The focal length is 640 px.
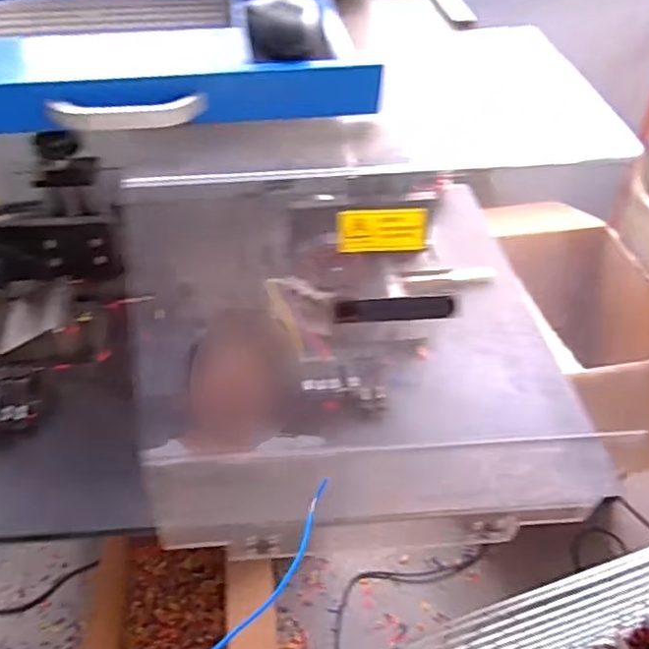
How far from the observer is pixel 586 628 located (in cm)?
107.1

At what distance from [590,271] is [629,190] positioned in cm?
38.8

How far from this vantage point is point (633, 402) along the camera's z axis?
1264 mm

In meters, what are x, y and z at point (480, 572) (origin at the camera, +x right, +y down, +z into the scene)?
(0.324, 0.540, 1.413)

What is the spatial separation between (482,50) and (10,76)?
0.503m

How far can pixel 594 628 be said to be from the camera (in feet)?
3.534

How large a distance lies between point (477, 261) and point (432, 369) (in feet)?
0.709

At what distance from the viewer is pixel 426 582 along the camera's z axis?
1.418m

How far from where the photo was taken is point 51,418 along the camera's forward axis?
728mm

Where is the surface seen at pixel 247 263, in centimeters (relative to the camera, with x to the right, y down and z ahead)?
(-11.7, -8.5, 91.7)

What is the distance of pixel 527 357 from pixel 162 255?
1.617ft

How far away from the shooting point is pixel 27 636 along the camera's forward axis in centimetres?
125.3

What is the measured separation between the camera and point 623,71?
1551mm

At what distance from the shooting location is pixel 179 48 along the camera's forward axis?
62.7 cm

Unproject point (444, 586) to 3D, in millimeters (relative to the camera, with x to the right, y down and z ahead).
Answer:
(252, 578, 1423)

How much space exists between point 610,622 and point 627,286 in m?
0.640

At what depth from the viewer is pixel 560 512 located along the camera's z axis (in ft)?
2.404

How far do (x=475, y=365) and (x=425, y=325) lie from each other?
82 millimetres
